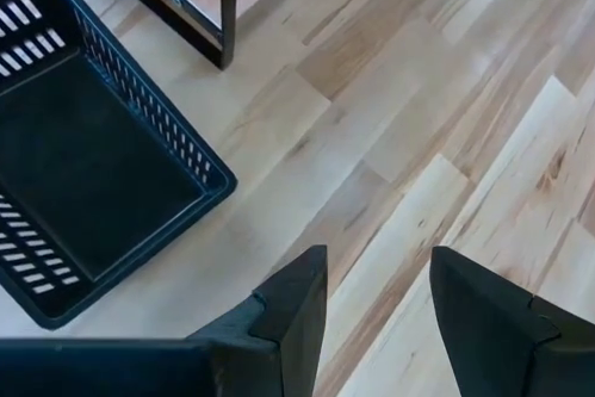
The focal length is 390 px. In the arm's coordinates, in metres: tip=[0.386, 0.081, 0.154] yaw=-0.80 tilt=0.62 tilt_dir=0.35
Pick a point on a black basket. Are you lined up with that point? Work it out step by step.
Black basket: pixel (74, 183)
Spot straight below the gripper: (300, 273)
Offset right in the picture ≈ -0.142 m
Offset up in the picture ≈ 0.053 m
Picture right, in the arm's axes = (cos(yaw), sin(yaw)) = (cos(-0.80), sin(-0.80)) = (0.697, -0.717)
Picture up, in the arm's axes = (-sin(yaw), cos(yaw)) = (0.717, 0.697)
Move = offset right × picture right + offset up × picture up = -0.142 × (0.697, -0.717) + 0.053 × (0.717, 0.697) = (-0.061, 0.139) m
Goal = tip + move = (0.386, 0.081) + (-0.061, 0.139) = (0.325, 0.220) m
Length of the move = √((-0.061)² + 0.139²) = 0.152 m
Lined up (within 0.02 m)? 0.152 ≥ 0.02, so no
